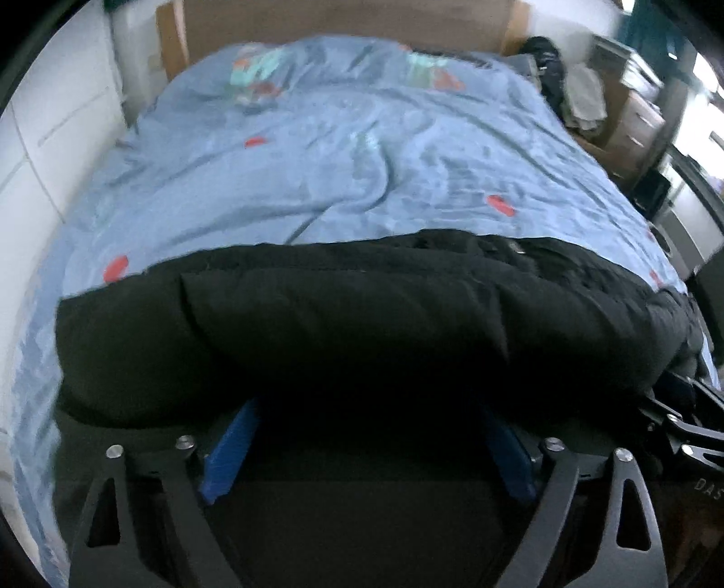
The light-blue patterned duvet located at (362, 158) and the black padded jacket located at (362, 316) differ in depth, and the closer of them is the black padded jacket.
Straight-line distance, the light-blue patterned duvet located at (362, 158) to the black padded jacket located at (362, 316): thirty-five centimetres.
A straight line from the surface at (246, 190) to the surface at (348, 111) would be thirty-one centimetres long.
